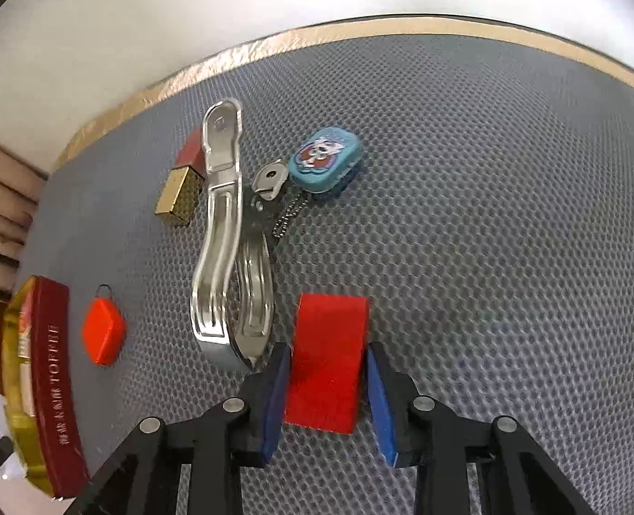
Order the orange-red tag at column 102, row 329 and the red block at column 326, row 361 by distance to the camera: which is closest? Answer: The red block
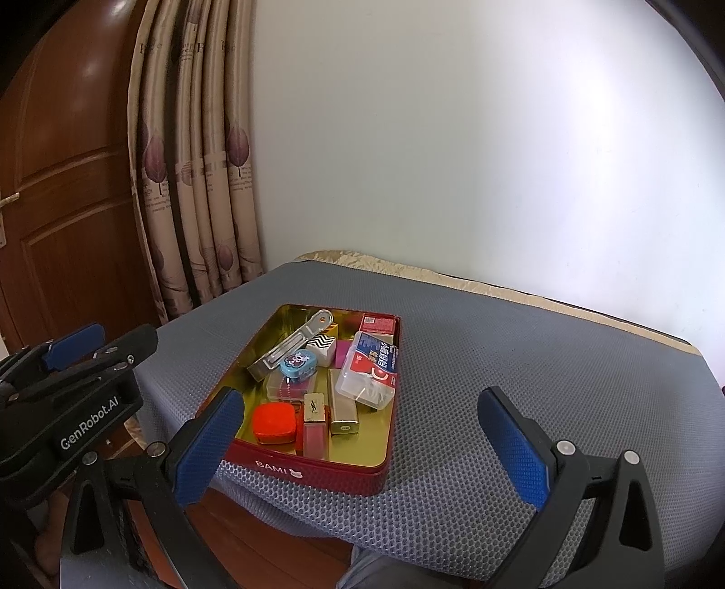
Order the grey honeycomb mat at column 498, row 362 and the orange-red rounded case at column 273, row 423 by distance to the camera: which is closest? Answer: The orange-red rounded case
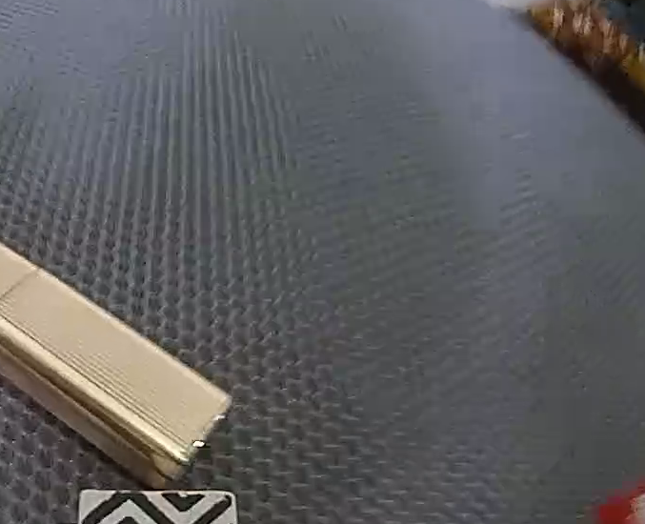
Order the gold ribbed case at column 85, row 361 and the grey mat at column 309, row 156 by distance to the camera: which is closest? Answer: The gold ribbed case
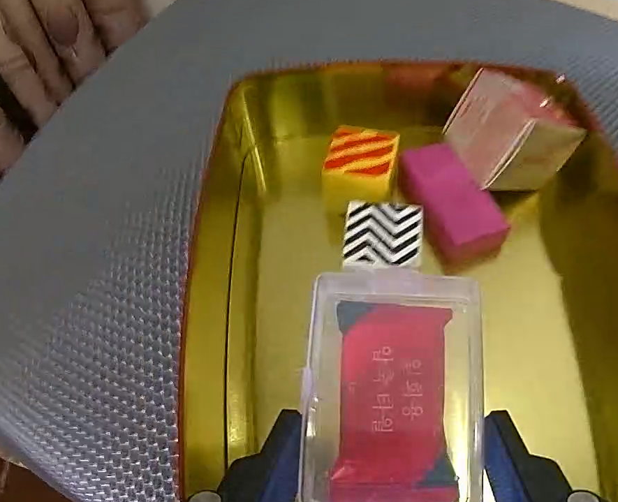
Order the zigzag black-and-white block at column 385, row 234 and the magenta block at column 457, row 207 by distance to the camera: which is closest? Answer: The zigzag black-and-white block
